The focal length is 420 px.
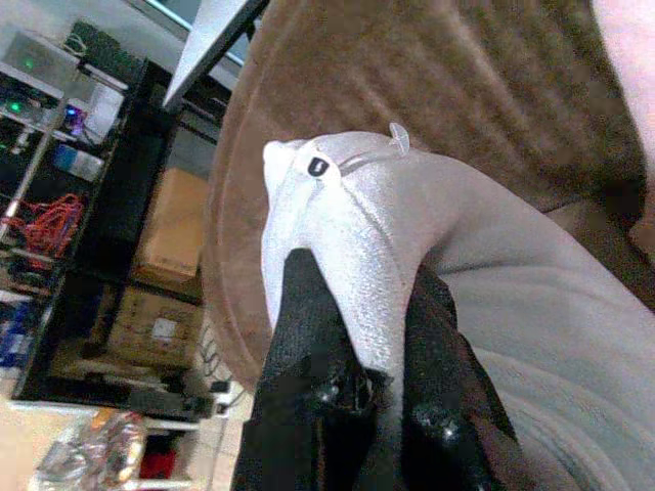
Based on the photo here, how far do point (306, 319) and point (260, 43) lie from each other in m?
0.505

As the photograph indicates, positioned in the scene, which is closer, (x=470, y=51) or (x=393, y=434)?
(x=393, y=434)

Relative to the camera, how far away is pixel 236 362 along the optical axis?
520 mm

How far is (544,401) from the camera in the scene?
0.086 meters

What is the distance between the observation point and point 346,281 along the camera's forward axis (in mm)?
63

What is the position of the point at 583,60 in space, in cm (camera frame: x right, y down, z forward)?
(21.8, -15.5, 35.2)

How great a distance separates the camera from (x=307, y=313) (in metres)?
0.062

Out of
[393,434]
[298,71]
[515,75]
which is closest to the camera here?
[393,434]

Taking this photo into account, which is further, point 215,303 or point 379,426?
point 215,303

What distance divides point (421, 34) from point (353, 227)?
38.7 cm

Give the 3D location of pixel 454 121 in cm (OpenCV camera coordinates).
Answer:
(13.0, -12.5, 42.5)

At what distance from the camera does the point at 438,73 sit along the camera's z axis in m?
0.404

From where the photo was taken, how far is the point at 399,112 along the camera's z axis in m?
0.438

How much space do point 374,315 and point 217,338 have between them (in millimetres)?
503

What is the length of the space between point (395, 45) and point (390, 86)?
39 millimetres

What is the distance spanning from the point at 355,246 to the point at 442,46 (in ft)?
1.270

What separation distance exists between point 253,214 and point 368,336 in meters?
0.469

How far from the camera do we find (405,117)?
0.439m

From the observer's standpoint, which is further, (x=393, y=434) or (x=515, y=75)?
(x=515, y=75)

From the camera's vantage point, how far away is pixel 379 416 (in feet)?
0.191

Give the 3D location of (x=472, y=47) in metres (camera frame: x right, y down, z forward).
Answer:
(0.132, -0.180, 0.380)

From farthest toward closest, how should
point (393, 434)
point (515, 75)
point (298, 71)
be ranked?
point (298, 71), point (515, 75), point (393, 434)

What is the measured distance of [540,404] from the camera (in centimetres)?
8.4
